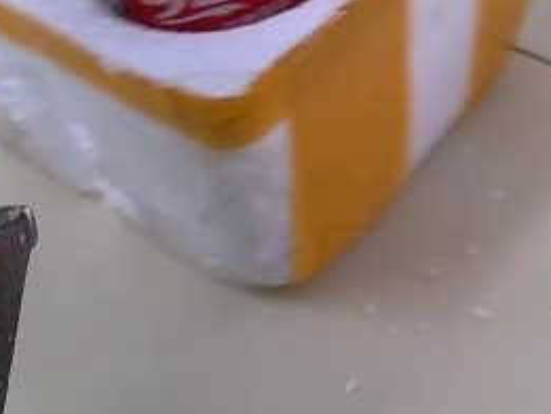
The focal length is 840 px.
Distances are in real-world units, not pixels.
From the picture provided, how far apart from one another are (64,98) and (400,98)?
3.64 inches

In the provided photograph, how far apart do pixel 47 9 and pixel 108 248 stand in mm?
100

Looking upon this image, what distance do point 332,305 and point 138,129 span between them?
0.09 meters

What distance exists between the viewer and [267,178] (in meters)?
0.20

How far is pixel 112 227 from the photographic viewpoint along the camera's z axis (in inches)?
11.06

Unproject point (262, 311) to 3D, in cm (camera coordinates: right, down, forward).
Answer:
(-0.4, 3.2, 25.8)

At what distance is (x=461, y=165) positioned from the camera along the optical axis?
284mm

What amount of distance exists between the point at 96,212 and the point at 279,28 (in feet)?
0.41

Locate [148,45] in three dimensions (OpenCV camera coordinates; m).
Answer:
(-0.029, -0.036, 0.185)

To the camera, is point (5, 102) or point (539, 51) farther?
point (539, 51)

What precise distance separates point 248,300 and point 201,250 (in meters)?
0.03

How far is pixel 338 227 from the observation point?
0.24 m

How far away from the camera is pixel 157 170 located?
0.702ft

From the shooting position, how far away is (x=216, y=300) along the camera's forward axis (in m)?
0.26

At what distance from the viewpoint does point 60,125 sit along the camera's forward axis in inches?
9.59

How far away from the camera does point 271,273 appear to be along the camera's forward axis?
239mm

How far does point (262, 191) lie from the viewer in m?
0.20

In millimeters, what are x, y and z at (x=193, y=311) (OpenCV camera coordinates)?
(-26, 33, 260)
